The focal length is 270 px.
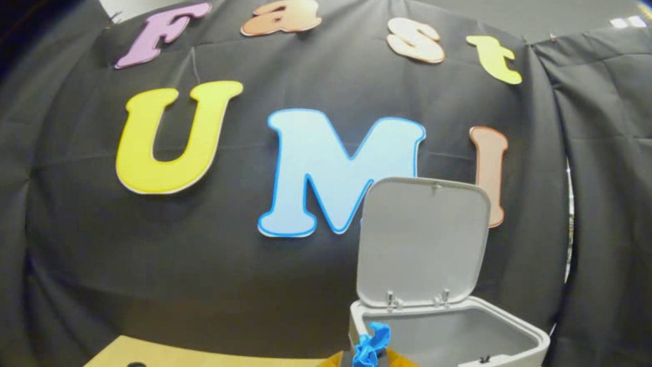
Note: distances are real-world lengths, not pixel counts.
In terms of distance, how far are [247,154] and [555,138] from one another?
3.262 ft

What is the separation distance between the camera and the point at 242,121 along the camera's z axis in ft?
1.933

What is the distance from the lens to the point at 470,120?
2.184ft

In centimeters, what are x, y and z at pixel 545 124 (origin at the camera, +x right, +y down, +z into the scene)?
(76.8, -29.3, 71.2)

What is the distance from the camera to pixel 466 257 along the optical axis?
0.363 meters

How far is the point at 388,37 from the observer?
26.87 inches

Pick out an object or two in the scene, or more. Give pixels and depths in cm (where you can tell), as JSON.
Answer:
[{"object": "open grey plastic bin", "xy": [495, 360]}, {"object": "crumpled blue paper", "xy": [369, 360], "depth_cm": 10.3}]

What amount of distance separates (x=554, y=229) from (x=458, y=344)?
645 mm

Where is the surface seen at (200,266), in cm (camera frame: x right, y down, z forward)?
(-28.6, 19.3, 52.2)

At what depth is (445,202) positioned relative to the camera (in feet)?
1.219

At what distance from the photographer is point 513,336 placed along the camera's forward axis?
0.223 metres

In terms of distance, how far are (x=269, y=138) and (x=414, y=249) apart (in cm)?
40.8

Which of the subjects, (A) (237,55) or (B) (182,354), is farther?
(A) (237,55)

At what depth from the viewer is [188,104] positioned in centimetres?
58.1

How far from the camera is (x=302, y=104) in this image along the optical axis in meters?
0.614

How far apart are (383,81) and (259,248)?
0.553 m

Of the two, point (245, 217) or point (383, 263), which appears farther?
point (245, 217)
